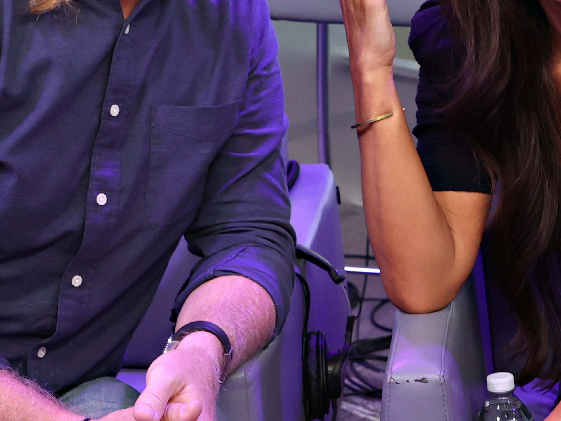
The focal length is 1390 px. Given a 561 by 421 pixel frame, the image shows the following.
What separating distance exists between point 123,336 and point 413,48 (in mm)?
561

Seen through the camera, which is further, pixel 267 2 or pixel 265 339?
pixel 267 2

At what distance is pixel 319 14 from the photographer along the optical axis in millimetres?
2965

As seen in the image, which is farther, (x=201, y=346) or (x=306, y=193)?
(x=306, y=193)

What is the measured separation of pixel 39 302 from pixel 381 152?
0.46 meters

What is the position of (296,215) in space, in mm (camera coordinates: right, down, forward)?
(24, 6, 2010)

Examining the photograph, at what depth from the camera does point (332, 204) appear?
6.95 ft

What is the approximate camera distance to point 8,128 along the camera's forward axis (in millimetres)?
1665

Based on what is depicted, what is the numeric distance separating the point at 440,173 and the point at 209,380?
46 cm

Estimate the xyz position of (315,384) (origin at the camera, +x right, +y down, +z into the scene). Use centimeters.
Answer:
(5, 23, 185)

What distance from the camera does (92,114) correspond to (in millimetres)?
1693

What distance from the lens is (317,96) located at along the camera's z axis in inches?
134

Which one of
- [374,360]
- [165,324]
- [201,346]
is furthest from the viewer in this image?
[374,360]

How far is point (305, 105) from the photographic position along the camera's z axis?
169 inches

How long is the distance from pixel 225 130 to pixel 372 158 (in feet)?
0.63

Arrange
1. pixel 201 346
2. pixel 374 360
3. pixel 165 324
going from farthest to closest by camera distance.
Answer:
pixel 374 360 → pixel 165 324 → pixel 201 346

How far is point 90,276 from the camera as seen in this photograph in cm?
172

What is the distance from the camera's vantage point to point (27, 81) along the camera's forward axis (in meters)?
1.65

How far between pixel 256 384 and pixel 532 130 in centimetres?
49

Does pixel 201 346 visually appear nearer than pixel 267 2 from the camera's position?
Yes

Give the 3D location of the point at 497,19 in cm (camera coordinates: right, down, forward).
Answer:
(29, -25, 181)

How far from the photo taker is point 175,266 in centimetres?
201

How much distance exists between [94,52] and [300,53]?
9.05 feet
